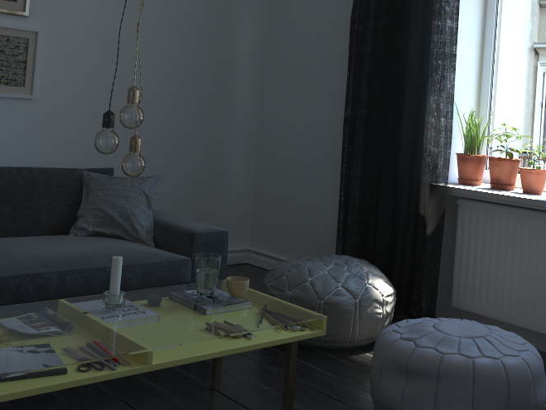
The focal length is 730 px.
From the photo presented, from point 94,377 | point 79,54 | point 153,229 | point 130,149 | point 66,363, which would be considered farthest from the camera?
point 66,363

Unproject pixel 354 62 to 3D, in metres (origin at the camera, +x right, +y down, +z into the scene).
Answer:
(0.49, -0.87, 4.38)

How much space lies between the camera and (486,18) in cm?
433

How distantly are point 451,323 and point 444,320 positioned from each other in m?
0.07

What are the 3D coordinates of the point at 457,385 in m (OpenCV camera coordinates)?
(0.59, 0.57, 2.41)

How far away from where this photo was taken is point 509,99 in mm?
4260

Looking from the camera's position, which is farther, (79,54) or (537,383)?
(79,54)

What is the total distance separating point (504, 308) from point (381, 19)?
5.74 ft

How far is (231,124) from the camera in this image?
203 inches

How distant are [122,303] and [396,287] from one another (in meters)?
1.98

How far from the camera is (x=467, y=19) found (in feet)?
13.9

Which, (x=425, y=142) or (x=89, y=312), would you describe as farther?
(x=89, y=312)

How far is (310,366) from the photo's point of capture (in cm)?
334

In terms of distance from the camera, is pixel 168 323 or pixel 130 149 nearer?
pixel 130 149

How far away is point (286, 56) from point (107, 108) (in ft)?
4.30

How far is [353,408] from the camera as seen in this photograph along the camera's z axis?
9.55 feet

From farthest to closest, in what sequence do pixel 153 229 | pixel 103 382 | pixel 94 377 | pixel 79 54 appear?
1. pixel 79 54
2. pixel 153 229
3. pixel 103 382
4. pixel 94 377

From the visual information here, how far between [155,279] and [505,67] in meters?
2.38

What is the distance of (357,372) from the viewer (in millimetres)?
3313

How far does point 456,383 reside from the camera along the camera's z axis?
241cm

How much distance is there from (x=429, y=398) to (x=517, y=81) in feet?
7.92

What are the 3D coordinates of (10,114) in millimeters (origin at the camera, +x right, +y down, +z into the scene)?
(-1476, -513, 4170)

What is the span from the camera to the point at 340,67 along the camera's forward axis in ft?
15.3
